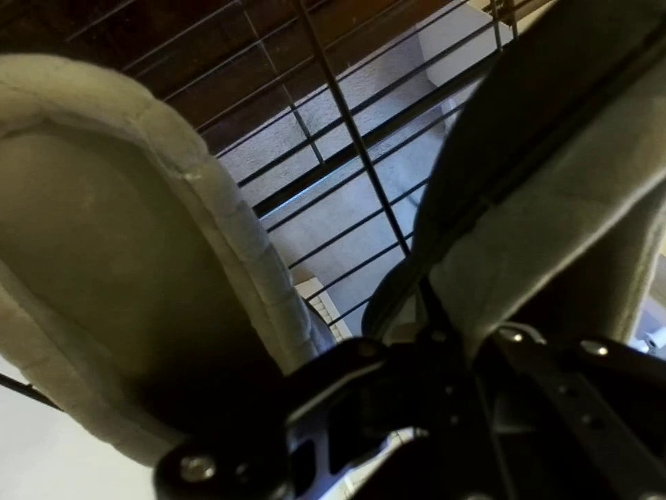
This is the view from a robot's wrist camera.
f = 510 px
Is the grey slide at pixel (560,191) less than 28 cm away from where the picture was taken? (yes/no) yes
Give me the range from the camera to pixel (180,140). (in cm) 15.0 cm
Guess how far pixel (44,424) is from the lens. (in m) 0.751 m
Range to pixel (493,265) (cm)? 13.2 cm
